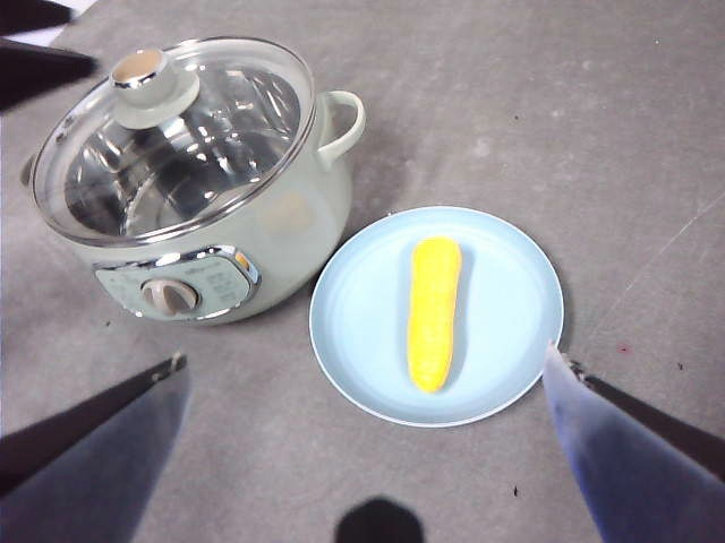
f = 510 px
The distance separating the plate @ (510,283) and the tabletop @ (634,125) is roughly 9 in.
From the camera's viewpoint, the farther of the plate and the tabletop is the tabletop.
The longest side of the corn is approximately 5 in.
